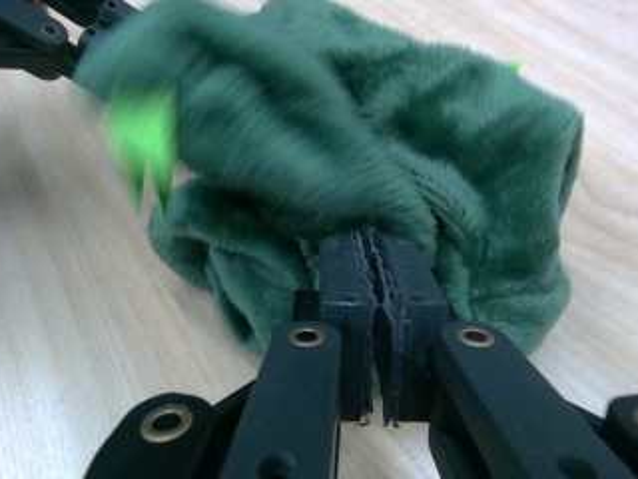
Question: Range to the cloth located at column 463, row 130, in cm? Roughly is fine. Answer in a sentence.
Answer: The camera is separated from the cloth located at column 463, row 130 by 13 cm.

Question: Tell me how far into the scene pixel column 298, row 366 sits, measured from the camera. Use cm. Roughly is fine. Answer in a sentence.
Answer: Looking through the camera, pixel column 298, row 366 is about 6 cm away.

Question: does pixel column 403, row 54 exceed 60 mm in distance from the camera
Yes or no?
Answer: Yes

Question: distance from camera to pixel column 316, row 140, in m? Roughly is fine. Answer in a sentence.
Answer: Pixel column 316, row 140 lies at roughly 0.10 m from the camera.

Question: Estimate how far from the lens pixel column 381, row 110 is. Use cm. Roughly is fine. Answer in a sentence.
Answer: The z-distance from the camera to pixel column 381, row 110 is 14 cm.

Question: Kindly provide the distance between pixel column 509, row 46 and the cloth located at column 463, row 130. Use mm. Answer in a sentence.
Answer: Measured point to point, pixel column 509, row 46 and the cloth located at column 463, row 130 are 141 mm apart.

